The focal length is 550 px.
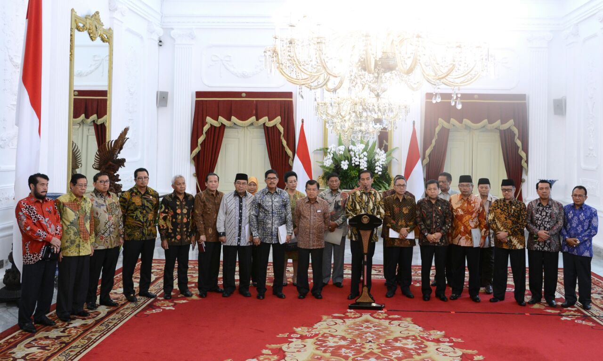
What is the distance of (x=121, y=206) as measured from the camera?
5.52m

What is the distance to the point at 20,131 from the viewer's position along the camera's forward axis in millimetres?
5141

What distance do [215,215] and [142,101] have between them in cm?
478

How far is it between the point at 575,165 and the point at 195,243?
7137 mm

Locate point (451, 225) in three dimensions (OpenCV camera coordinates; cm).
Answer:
(160, 48, 586)

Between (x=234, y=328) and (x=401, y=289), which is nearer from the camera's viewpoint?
(x=234, y=328)

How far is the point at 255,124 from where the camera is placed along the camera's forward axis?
34.5 feet

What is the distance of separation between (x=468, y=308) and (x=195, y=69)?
7199mm

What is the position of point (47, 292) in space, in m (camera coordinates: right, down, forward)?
(-2.14, 0.95, 4.64)

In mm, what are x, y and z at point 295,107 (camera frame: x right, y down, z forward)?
(-122, -1394, 10570)

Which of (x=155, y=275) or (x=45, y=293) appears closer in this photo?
(x=45, y=293)

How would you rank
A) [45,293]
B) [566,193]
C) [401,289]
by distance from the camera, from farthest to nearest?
[566,193], [401,289], [45,293]

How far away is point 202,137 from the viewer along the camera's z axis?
1045 centimetres

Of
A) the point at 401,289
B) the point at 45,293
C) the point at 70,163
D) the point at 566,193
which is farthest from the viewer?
the point at 566,193

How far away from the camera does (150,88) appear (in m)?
10.2

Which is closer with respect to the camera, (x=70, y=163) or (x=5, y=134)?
(x=5, y=134)

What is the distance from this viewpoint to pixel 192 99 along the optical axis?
1060 cm

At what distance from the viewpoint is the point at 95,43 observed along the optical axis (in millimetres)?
7848

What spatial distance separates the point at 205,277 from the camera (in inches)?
231

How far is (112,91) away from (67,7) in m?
1.71

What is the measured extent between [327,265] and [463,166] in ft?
16.8

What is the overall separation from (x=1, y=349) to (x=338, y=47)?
4.29 metres

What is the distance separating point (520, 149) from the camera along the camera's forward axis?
10211mm
